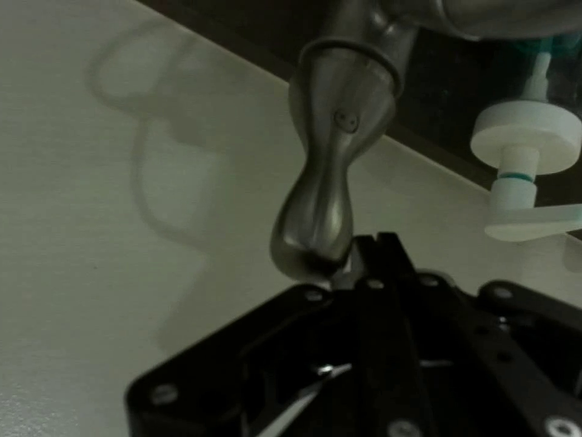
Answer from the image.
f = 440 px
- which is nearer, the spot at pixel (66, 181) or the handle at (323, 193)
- The handle at (323, 193), by the look of it.
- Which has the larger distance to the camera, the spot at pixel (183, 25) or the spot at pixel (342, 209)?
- My answer is the spot at pixel (183, 25).
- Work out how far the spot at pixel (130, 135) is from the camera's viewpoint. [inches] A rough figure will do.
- It's about 11 inches away.
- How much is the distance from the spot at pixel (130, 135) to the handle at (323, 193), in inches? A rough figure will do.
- roughly 6 inches
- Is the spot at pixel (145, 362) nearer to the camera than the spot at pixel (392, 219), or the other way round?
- That would be the spot at pixel (145, 362).
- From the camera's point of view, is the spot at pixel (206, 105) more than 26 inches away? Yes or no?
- no
